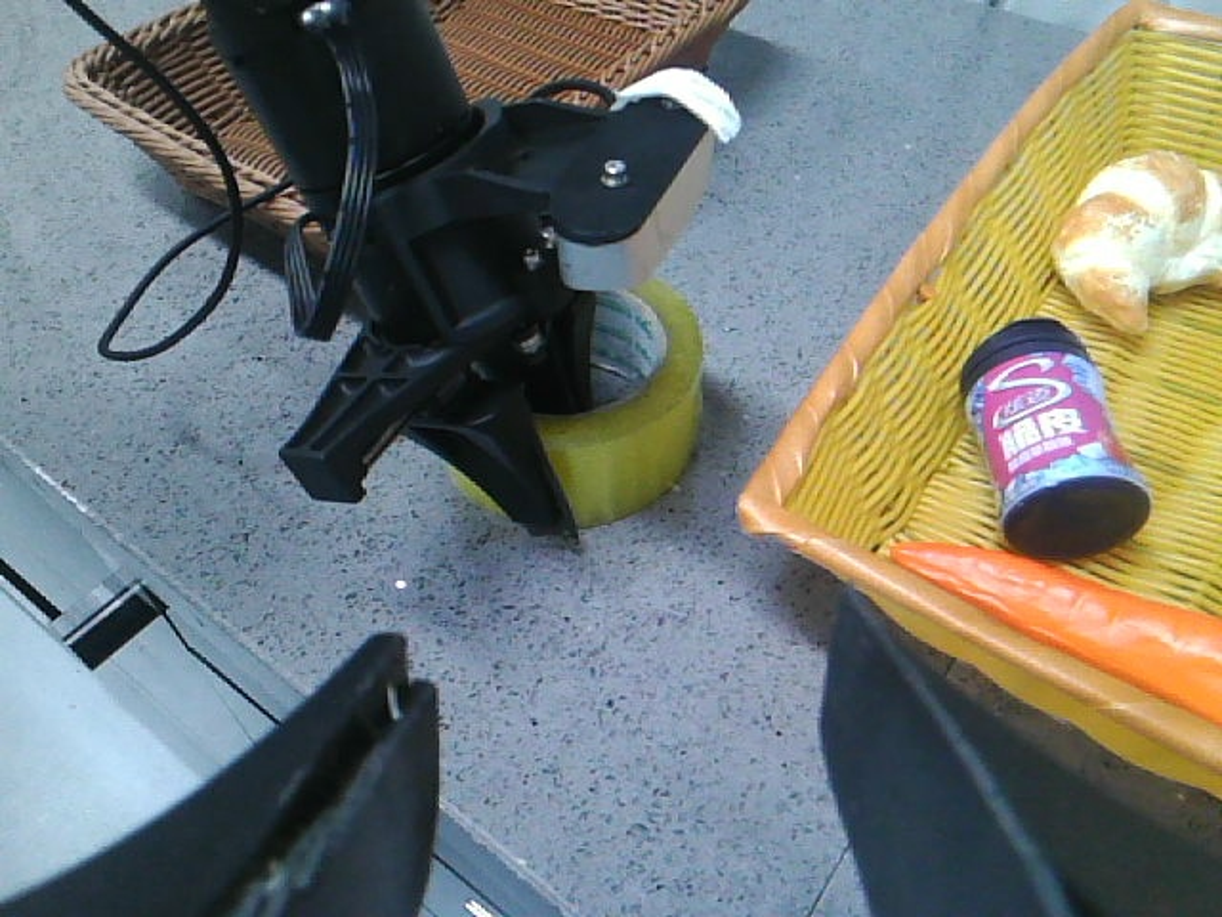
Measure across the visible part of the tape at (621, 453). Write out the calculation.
Real size ≈ 10.0 cm
Edges: (574, 515), (683, 298)
Size in pixels = √((683 - 574)² + (515 - 298)²) = 243 px
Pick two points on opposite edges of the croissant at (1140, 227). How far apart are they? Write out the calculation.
Real size ≈ 6.2 cm
Edges: (1104, 169), (1178, 289)
Size in pixels = √((1178 - 1104)² + (289 - 169)²) = 141 px
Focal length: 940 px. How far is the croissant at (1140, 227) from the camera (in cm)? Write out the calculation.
Depth = focal length · real size / size in pixels = 940 · 6.2 / 141 = 41.3 cm
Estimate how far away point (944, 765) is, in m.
0.080
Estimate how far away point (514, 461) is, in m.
0.303
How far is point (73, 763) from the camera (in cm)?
113.1
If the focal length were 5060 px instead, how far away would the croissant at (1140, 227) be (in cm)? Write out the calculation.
Depth = focal length · real size / size in pixels = 5060 · 6.2 / 141 = 222.5 cm
